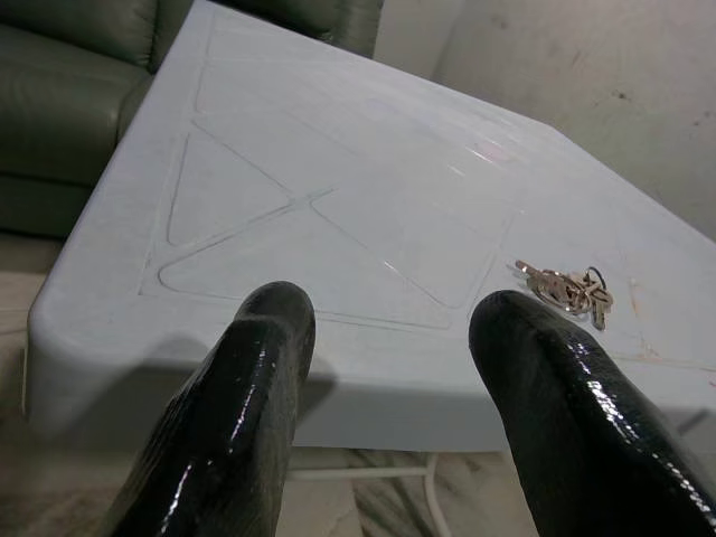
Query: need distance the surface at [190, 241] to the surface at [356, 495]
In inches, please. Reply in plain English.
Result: Straight line: 33.5 inches.
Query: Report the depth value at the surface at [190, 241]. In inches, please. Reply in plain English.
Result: It's roughly 7.6 inches from the lens.
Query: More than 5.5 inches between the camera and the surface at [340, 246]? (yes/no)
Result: yes
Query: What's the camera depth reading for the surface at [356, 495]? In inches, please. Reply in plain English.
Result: I'd say 35.5 inches.
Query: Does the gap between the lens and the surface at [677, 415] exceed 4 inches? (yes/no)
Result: yes
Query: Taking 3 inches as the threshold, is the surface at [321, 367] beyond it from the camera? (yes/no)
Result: yes
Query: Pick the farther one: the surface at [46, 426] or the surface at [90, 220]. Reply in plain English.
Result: The surface at [90, 220] is farther.
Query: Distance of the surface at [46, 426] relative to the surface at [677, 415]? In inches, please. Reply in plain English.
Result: Somewhere around 10.7 inches.
